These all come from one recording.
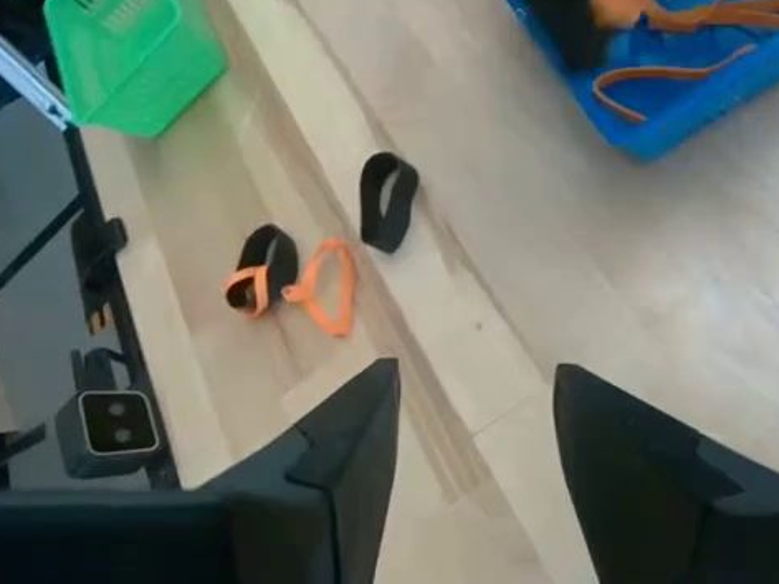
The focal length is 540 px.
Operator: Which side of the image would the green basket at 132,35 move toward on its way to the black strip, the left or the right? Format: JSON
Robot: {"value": "right"}
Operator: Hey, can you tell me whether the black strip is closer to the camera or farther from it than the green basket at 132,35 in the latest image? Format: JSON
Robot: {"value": "closer"}
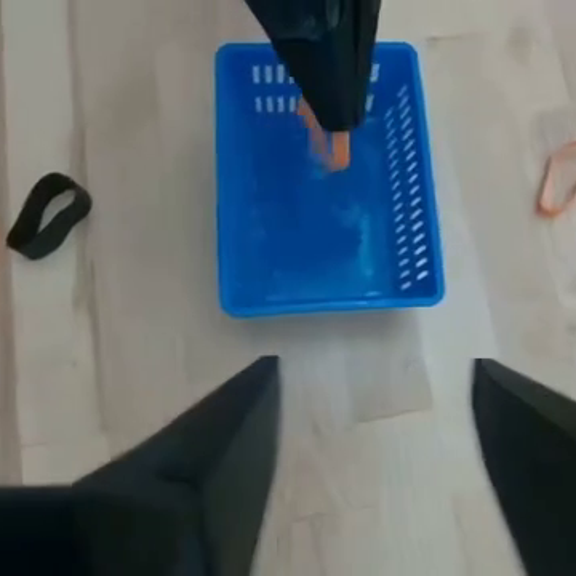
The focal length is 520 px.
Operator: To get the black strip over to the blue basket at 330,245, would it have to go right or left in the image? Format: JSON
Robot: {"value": "right"}
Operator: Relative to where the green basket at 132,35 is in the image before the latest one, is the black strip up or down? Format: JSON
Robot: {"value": "down"}
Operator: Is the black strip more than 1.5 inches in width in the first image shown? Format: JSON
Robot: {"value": false}
